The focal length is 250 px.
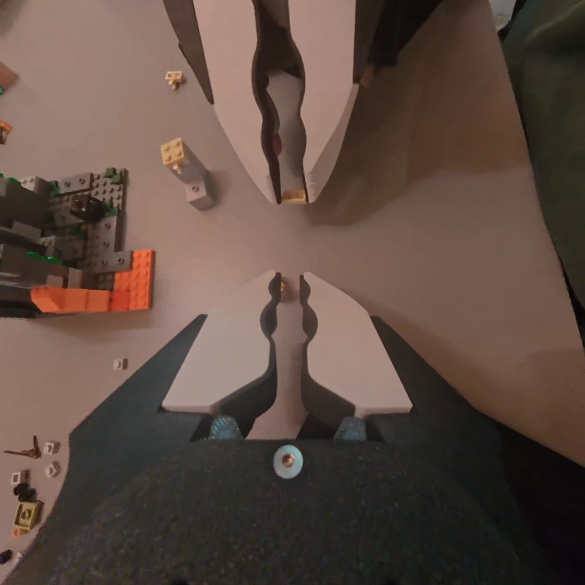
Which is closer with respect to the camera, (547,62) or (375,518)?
(375,518)

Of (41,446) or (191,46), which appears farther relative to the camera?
(41,446)

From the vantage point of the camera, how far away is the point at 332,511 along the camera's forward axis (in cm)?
4.3

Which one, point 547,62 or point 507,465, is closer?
point 507,465

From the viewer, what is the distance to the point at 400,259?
0.521ft

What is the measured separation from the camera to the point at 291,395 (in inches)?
6.25

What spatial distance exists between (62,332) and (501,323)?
319mm

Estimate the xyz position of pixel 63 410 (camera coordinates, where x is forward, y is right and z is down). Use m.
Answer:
(0.192, -0.179, 0.092)

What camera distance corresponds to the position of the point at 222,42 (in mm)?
107

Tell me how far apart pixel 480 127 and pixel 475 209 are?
0.06 meters

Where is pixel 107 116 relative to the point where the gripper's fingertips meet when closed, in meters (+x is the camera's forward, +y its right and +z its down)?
(0.094, -0.178, -0.161)

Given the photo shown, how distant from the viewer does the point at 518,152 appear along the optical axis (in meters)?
0.15

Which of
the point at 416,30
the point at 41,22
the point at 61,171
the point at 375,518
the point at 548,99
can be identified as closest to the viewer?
the point at 375,518

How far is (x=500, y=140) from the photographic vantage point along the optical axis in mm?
157

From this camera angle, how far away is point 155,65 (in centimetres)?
23.6

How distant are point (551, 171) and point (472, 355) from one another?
111mm

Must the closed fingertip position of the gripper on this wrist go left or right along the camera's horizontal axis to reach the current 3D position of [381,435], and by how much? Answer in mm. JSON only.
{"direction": "right", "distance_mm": 22}

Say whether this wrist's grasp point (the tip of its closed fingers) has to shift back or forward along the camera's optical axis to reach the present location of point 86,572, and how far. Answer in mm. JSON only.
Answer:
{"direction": "back", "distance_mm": 107}

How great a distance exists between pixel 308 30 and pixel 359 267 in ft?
0.38

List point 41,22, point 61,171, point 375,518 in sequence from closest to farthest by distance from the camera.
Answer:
1. point 375,518
2. point 61,171
3. point 41,22

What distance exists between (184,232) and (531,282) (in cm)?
23.5

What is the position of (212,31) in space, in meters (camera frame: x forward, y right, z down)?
(0.105, -0.035, -0.112)

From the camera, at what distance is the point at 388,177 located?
170mm

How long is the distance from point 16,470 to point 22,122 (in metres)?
0.34

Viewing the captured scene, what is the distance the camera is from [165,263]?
0.643ft

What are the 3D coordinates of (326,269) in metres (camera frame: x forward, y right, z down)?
(0.168, 0.023, -0.016)

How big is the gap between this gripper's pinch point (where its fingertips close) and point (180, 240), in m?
0.11
